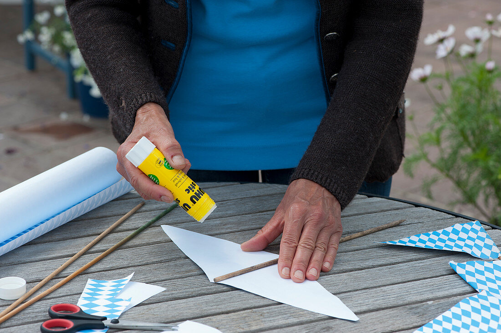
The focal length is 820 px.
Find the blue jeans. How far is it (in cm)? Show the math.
Pixel: (275, 179)
Edge pixels: (188, 172), (391, 187)
Size in pixels = √((391 − 188)² + (187 − 172)²) = 204 px
Real size ≈ 31.4 cm
Depth = focal length × real size ÷ size in pixels = 820 × 31.4 ÷ 204 = 126.2 cm
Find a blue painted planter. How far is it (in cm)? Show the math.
Pixel: (91, 103)
Edge pixels: (76, 83), (104, 118)
Size in pixels = √((104 − 76)² + (118 − 83)²) = 45 px
Real size ≈ 15.1 cm
Depth = focal length × real size ÷ size in pixels = 820 × 15.1 ÷ 45 = 275.2 cm
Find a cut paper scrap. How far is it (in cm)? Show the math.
Pixel: (256, 279)
Edge pixels: (161, 227), (357, 320)
Size in pixels = √((357 − 161)² + (320 − 227)²) = 217 px
Real size ≈ 25.3 cm
Depth = focal length × real size ÷ size in pixels = 820 × 25.3 ÷ 217 = 95.6 cm
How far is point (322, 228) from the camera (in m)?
1.008
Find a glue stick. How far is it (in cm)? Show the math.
Pixel: (171, 179)
Edge pixels: (134, 145), (209, 213)
Size in pixels = √((209 − 134)² + (213 − 145)²) = 101 px
Real size ≈ 12.0 cm
Depth = focal length × real size ÷ size in pixels = 820 × 12.0 ÷ 101 = 97.4 cm
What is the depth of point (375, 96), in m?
1.063
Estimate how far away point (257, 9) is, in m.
1.122
